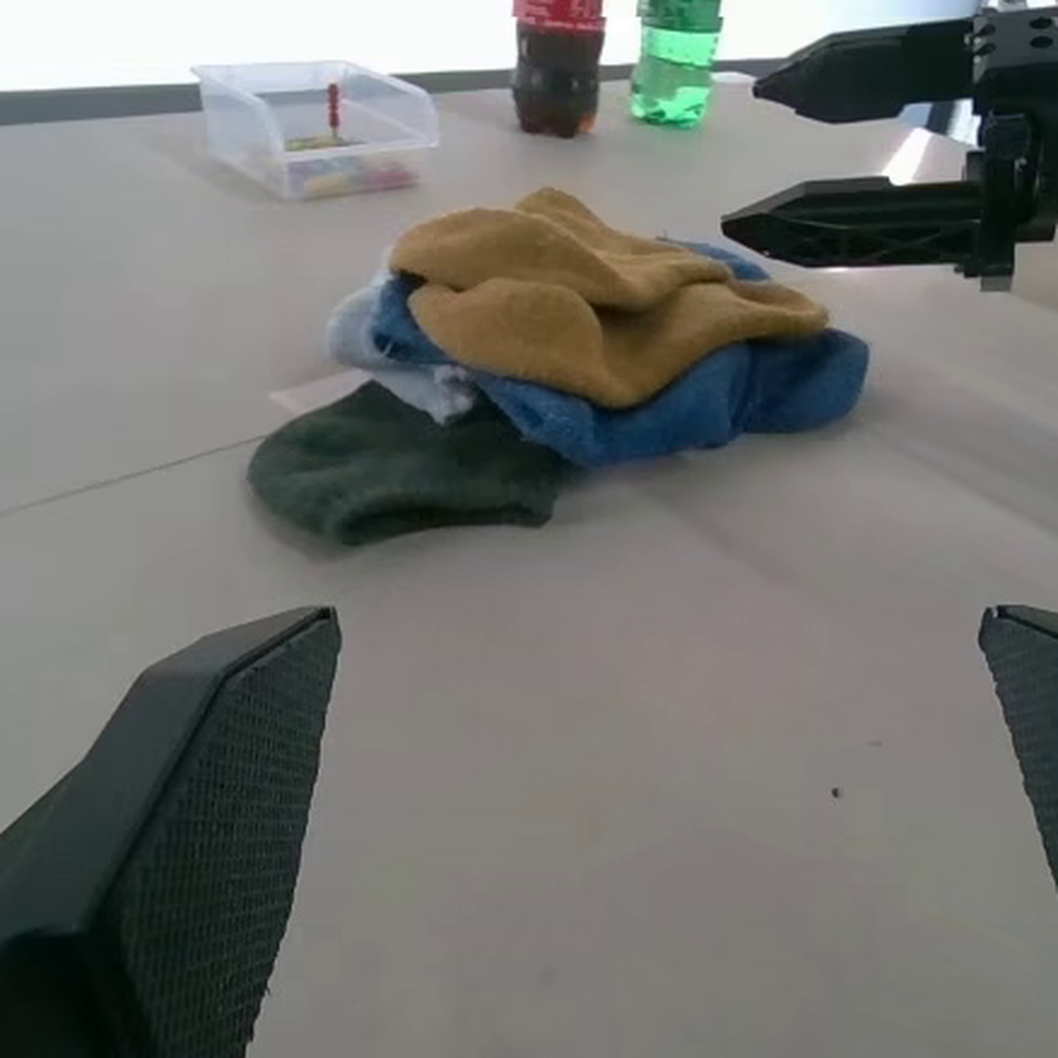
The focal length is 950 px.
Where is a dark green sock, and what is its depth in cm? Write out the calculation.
Location: (362, 471)
Endpoints: (248, 476), (536, 445)
Span in pixels = sqrt((536 - 248)^2 + (476 - 445)^2) = 290 px
Physical span ≈ 9.3 cm
Distance = focal length * physical span / span in pixels = 950 * 9.3 / 290 = 30.5 cm
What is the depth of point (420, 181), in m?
0.595
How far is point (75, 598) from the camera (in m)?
0.261
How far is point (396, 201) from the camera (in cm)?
55.9
